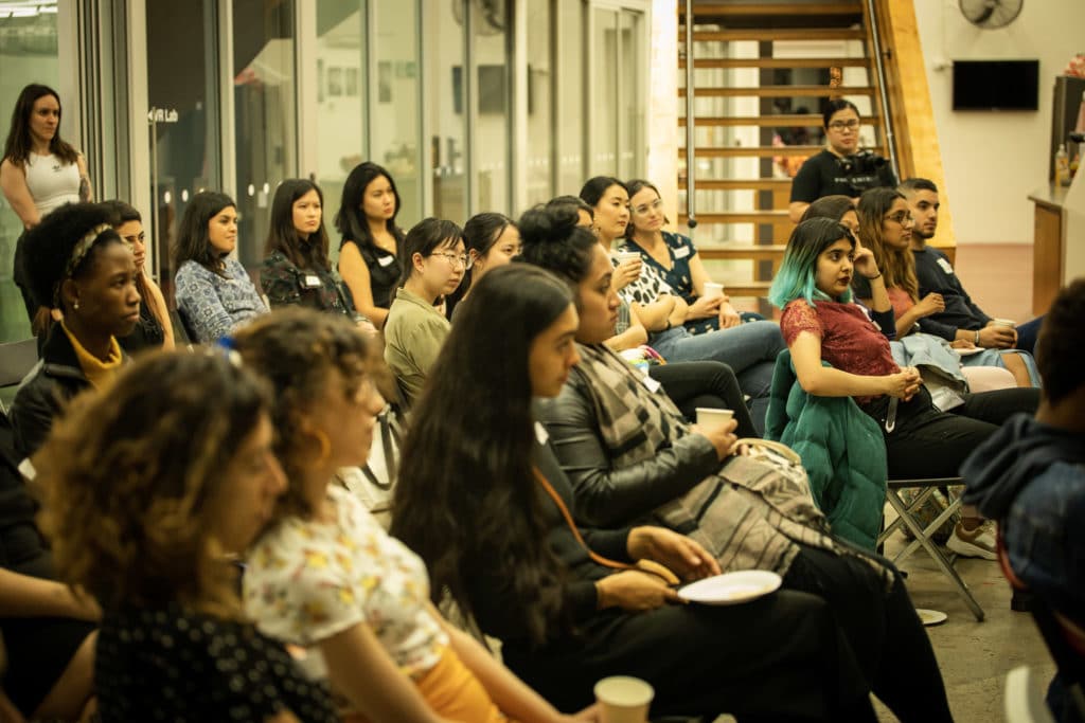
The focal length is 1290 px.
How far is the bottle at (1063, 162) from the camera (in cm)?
1125.0
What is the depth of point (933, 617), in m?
4.25
